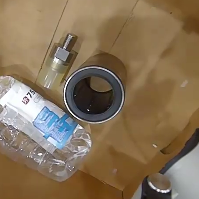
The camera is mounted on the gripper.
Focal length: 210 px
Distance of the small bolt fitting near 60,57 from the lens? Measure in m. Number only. 0.226
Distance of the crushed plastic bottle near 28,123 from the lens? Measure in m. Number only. 0.233
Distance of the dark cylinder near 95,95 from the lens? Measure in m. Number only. 0.220
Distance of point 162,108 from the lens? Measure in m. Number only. 0.264
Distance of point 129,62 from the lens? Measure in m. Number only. 0.246
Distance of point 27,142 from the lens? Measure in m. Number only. 0.243
